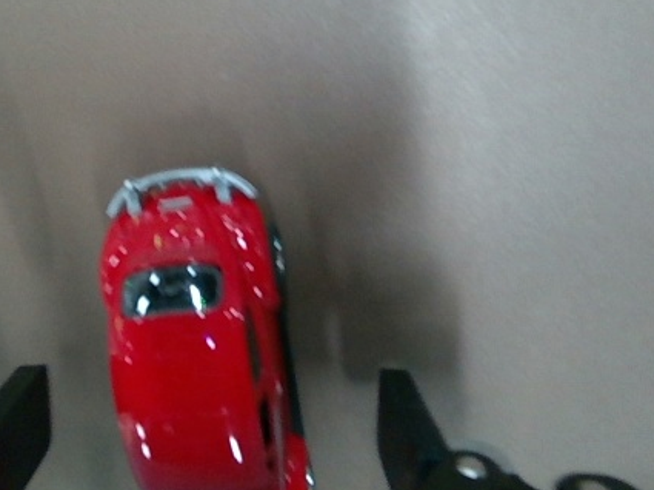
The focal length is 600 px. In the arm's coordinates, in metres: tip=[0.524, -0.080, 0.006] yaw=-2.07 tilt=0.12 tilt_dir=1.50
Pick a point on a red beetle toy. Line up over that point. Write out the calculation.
Red beetle toy: at (202, 376)
Spot straight below the gripper: (219, 387)
Offset right in the picture ≈ 0.002 m
Offset up in the picture ≈ 0.020 m
Picture right, in the arm's axes = (cos(yaw), sin(yaw)) = (cos(-2.07), sin(-2.07)) = (-0.479, -0.878)
Picture up, in the arm's axes = (-sin(yaw), cos(yaw)) = (0.878, -0.479)
Move = offset right · picture right + offset up · picture up = 0.002 · (-0.479, -0.878) + 0.020 · (0.878, -0.479) = (0.017, -0.011) m
New position = tip + move = (0.524, -0.080) + (0.017, -0.011) = (0.541, -0.091) m
Distance to move = √(0.017² + (-0.011)²) = 0.02025 m
Lined up before the move (within 0.02 m)? 0.02025 ≥ 0.02, so no
